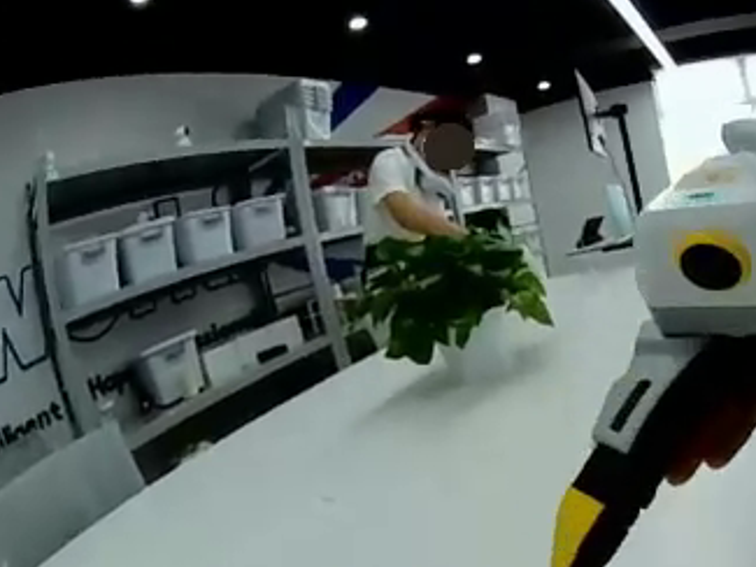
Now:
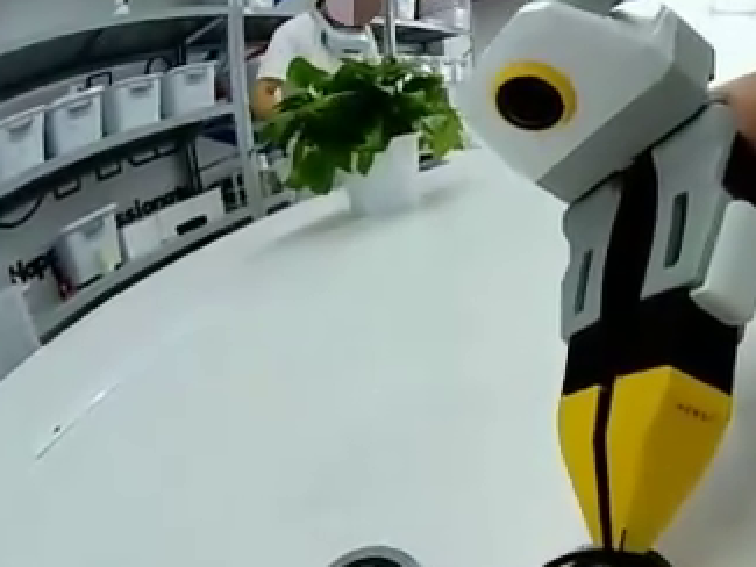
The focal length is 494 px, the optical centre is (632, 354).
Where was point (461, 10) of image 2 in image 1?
[511, 126]
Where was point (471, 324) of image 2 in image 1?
hidden
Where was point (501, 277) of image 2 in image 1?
hidden
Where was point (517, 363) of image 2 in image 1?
out of view
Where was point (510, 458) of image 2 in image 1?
out of view
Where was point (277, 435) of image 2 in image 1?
out of view
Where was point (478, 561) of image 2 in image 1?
out of view
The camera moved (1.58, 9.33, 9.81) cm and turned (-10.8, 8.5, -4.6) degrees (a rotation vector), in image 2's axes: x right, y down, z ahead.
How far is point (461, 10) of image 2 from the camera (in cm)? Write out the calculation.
Same point in image 1: (511, 126)
Lens distortion: too large to triangulate
Depth ≈ 340.4 cm
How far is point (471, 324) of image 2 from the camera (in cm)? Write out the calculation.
Same point in image 1: hidden, so can't triangulate
Depth ≈ 32.3 cm
